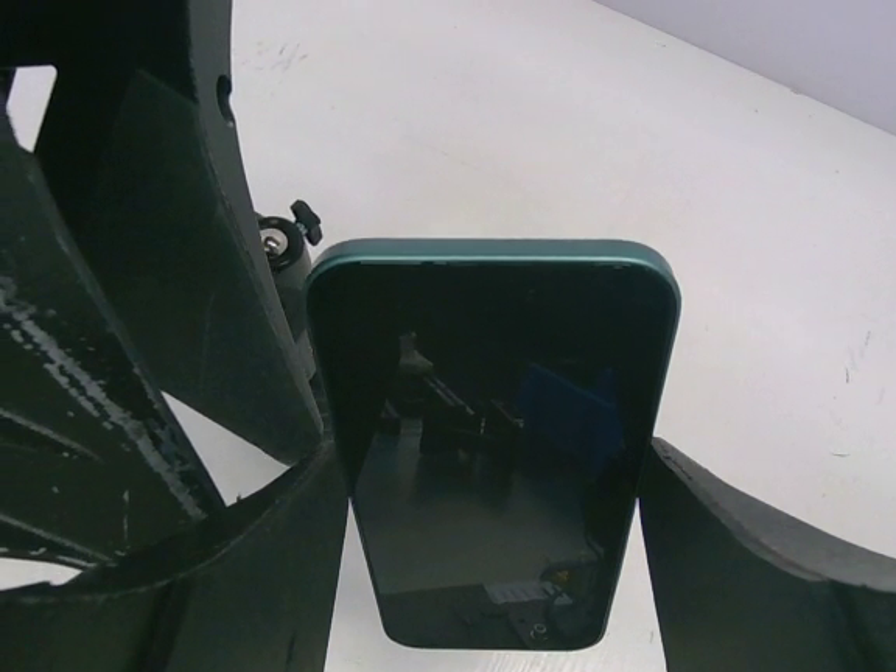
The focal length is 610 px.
What gripper opening do I need for the phone?
About 2.7in.
What depth would a depth sensor at the camera report for the phone?
About 4.9in.
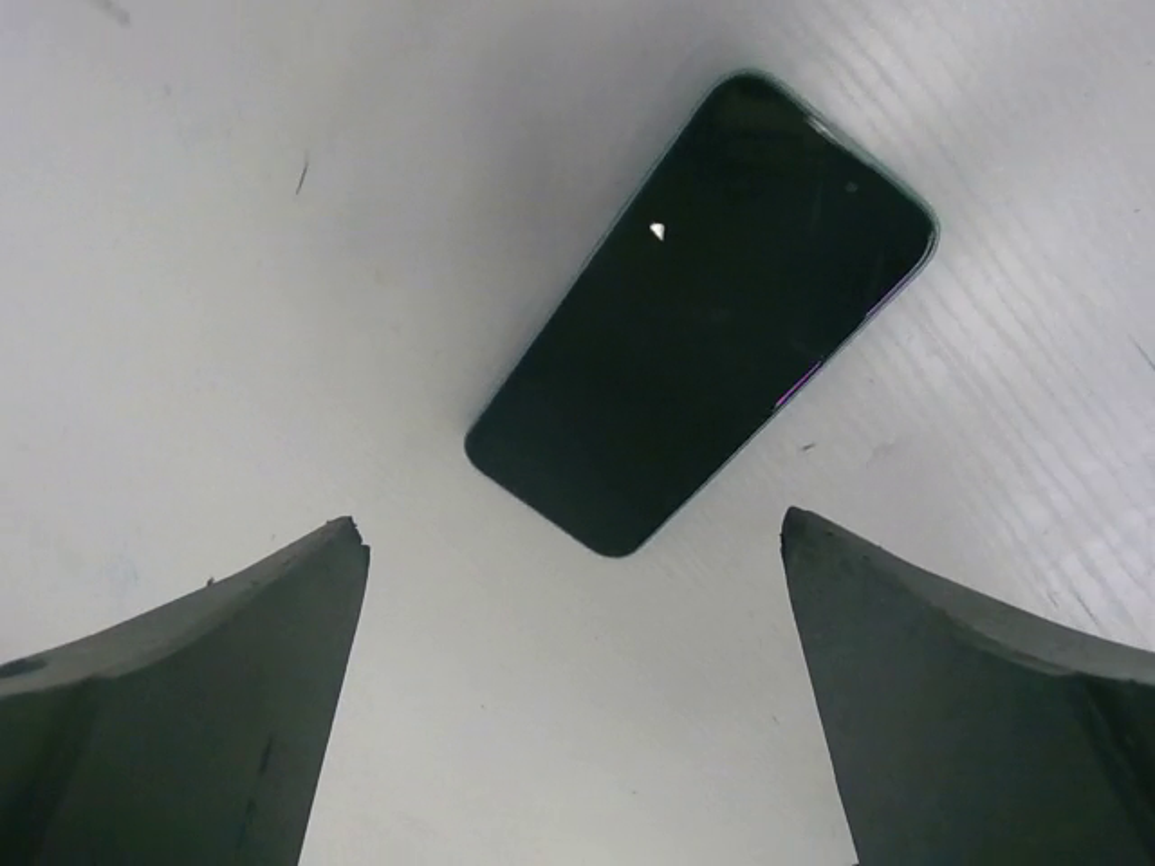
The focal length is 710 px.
What depth would a depth sensor at the camera report for the phone?
About 7.4in.
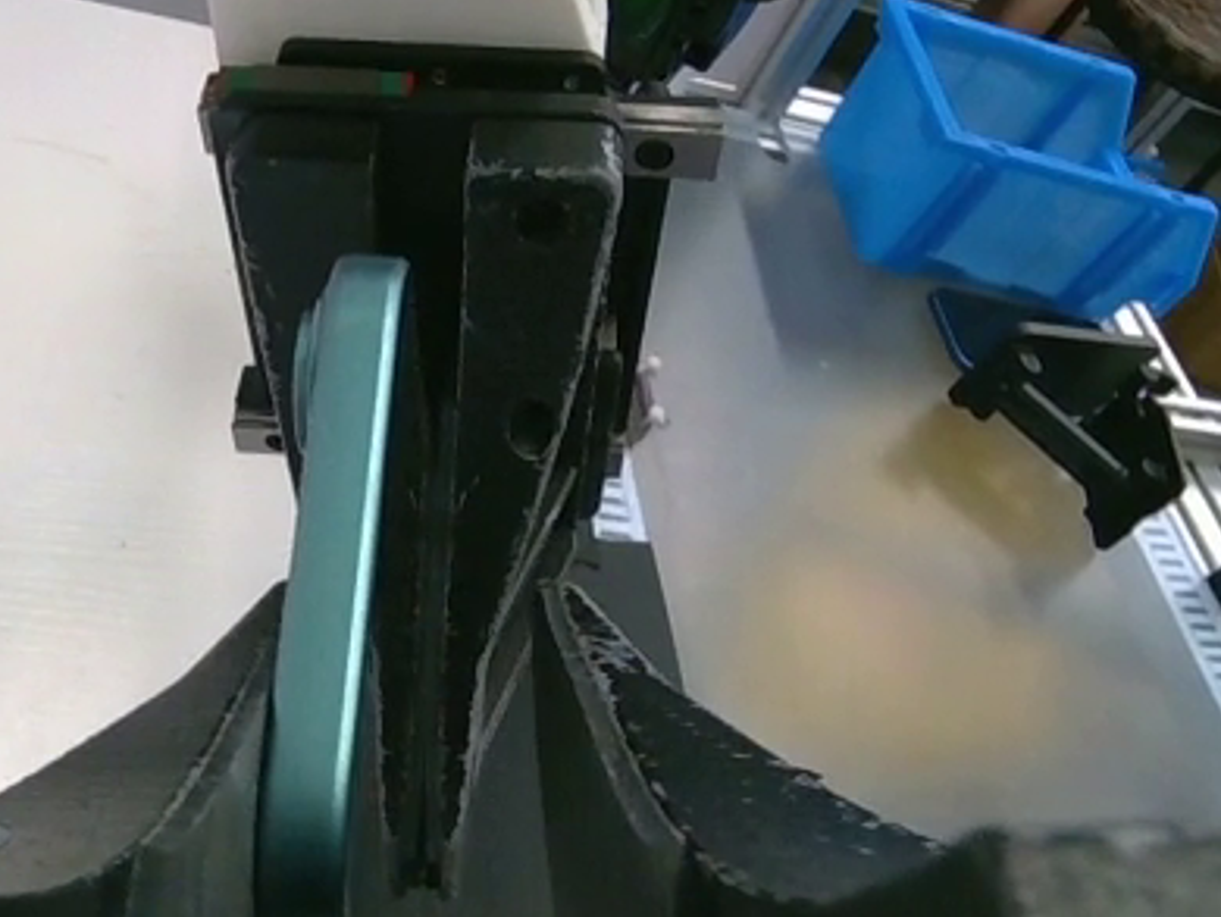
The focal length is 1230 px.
What depth would a depth sensor at the camera report for the blue bin?
About 28.7in.
